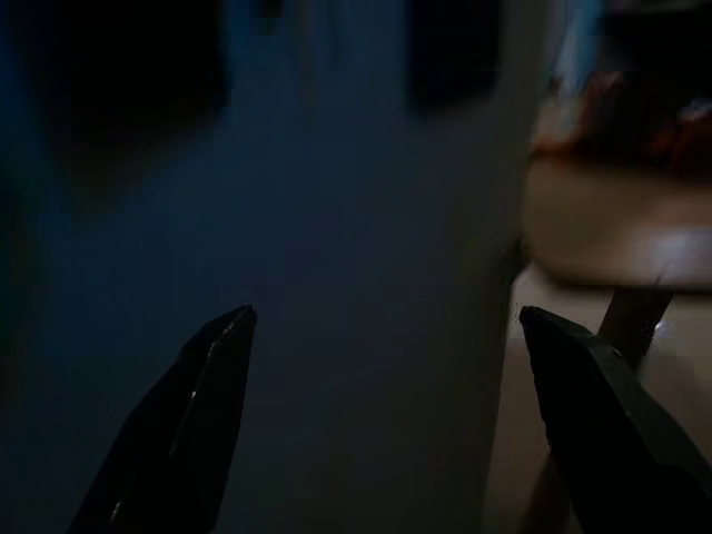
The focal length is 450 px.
Query: Looking at this photo, is the surface at <510, 266> or the surface at <225, 342> farther from where the picture was taken?
Result: The surface at <510, 266>.
Query: Distance of the surface at <628, 413> from camera < 17 centimeters? Reply YES or NO.
Result: YES.
Query: Tell me the distance from the camera to the surface at <198, 384>. (Unit: cm) Roughly is fine.
Result: 8 centimeters.
Query: Measure the surface at <672, 433> to the surface at <412, 30>, straight line. (Unit: cm) Roughly is fine.
Result: 22 centimeters.
Query: Compare the depth of the surface at <320, 56> and the surface at <412, 30>; which is closer to the camera?
Result: The surface at <320, 56>.
Query: I want to know how far the surface at <672, 433> is from the camera. (Unit: cm) Roughly is fine.
Result: 7 centimeters.
